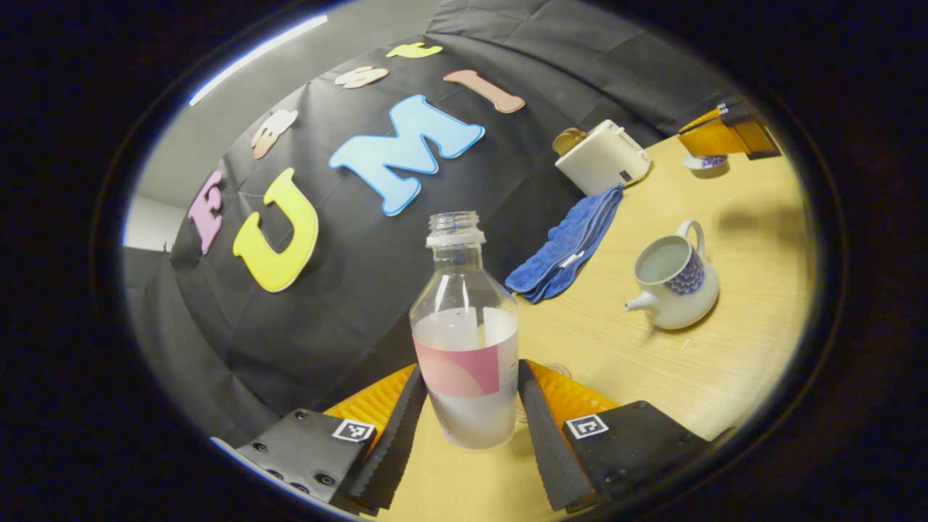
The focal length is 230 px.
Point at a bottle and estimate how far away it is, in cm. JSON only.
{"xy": [462, 314], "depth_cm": 10.5}
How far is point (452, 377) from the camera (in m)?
0.104
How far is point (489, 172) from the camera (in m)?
0.554
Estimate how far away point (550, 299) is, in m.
0.420
